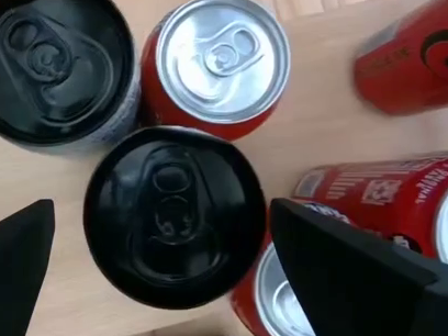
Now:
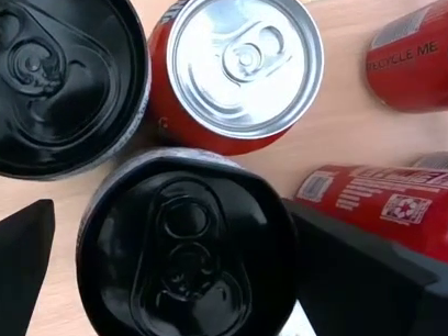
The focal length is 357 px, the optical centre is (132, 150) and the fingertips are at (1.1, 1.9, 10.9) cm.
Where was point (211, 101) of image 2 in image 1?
[195, 93]
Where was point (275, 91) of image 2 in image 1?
[249, 84]
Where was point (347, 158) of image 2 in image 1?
[341, 159]
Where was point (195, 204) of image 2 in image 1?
[178, 165]
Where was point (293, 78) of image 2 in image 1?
[265, 72]
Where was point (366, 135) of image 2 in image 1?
[359, 138]
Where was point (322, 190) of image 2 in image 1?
[315, 186]
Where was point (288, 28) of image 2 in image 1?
[258, 31]
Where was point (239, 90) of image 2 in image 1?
[219, 83]
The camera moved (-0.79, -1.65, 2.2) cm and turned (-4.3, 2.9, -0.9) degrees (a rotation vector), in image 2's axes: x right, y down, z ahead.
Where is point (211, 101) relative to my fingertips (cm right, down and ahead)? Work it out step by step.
Match in image 1: (195, 93)
Lens distortion: small
Corrected for the turn = (195, 93) rotated by (4.3, -2.9, 0.9) degrees = (178, 67)
Disparity in y = 67 - 101 = -34 px
Pixels from centre = 67 - 150 = -83 px
Depth = (focal length · move down - pixels from centre · move ahead) / disparity = (357 · (-1.65) - (-83) · 2.2) / (-34) = (-589.05 - (-182.6)) / (-34) = -406.45 / (-34) = 12.0 cm
Right of the camera = (x - centre x) · depth / focal length = (211 - 132) · 12.0 / 357 = 2.7 cm
Down from the camera = (y - centre y) · depth / focal length = (101 - 150) · 12.0 / 357 = -1.6 cm
Offset = (right, down, depth) - fingertips = (2.7, -1.6, 12.0) - (1.1, 1.9, 10.9) = (1.6, -3.5, 1.1) cm
Between the fingers? no
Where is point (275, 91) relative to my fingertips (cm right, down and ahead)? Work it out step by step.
Match in image 1: (249, 84)
Lens distortion: small
Corrected for the turn = (249, 84) rotated by (4.3, -2.9, 0.9) degrees = (232, 59)
Disparity in x = 232 - 275 = -43 px
Pixels from centre = 232 - 132 = 100 px
Depth = (focal length · move right - pixels from centre · move ahead) / disparity = (357 · (-0.79) - 100 · 2.2) / (-43) = (-282.03 - 220) / (-43) = -502.03 / (-43) = 11.7 cm
Right of the camera = (x - centre x) · depth / focal length = (275 - 132) · 11.7 / 357 = 4.7 cm
Down from the camera = (y - centre y) · depth / focal length = (91 - 150) · 11.7 / 357 = -1.9 cm
Offset = (right, down, depth) - fingertips = (4.7, -1.9, 11.7) - (1.1, 1.9, 10.9) = (3.6, -3.8, 0.8) cm
Between the fingers? no
